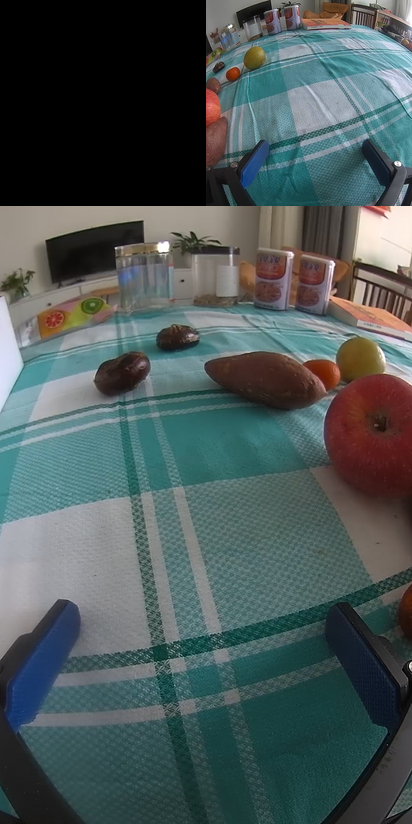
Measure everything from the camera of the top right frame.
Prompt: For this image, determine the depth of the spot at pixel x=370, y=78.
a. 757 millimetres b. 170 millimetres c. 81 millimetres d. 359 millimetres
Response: b.

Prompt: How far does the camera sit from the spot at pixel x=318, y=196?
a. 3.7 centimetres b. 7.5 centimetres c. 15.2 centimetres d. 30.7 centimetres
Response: b.

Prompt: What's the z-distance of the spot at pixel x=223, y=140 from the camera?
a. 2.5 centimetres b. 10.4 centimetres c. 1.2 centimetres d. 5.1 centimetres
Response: b.

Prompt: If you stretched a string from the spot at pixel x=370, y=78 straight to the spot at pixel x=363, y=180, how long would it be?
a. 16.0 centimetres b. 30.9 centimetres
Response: a.

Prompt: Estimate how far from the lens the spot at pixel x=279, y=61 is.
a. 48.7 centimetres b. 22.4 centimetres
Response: b.

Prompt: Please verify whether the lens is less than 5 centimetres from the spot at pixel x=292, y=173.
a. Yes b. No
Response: b.

